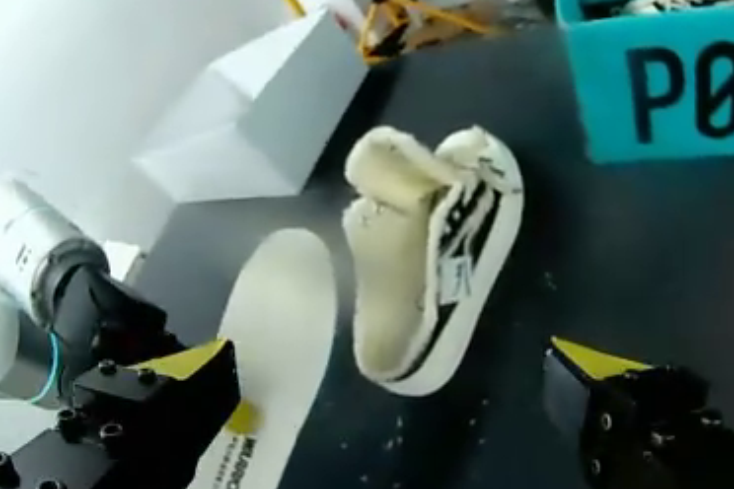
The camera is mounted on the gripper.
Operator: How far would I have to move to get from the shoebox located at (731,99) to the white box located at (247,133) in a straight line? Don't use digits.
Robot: five hundred thirty-four millimetres
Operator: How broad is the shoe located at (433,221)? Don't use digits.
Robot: one hundred twenty-eight millimetres
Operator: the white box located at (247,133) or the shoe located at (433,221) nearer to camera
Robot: the shoe
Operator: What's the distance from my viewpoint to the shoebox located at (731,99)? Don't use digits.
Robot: two hundred fifty-one millimetres
